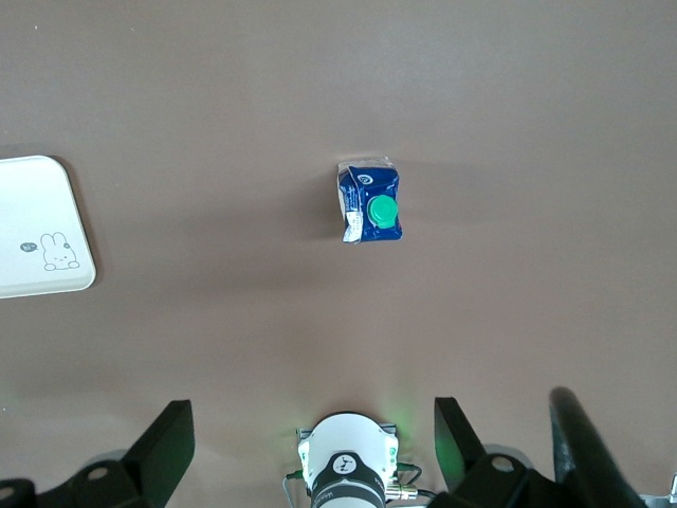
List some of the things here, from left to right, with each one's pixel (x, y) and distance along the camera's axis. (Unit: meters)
1. white plastic tray: [44, 249], 0.661 m
2. blue drink carton: [367, 188], 0.441 m

